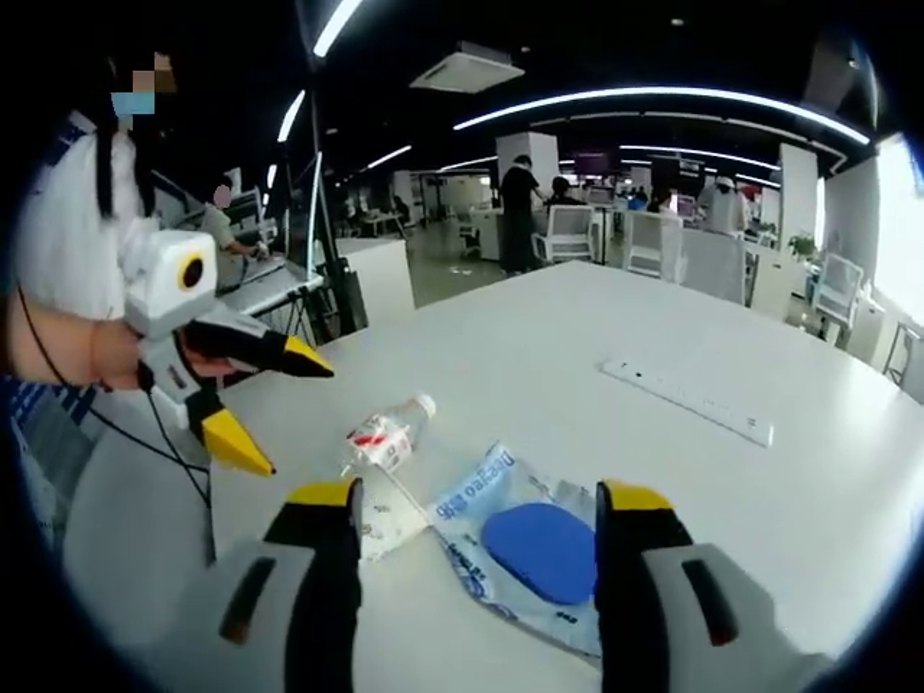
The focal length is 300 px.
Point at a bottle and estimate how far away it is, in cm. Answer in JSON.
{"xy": [383, 441], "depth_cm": 27.6}
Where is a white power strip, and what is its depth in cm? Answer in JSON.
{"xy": [729, 419], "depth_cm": 29.9}
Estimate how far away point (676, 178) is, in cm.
216.9
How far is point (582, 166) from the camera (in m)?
2.973
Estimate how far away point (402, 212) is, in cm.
509.5
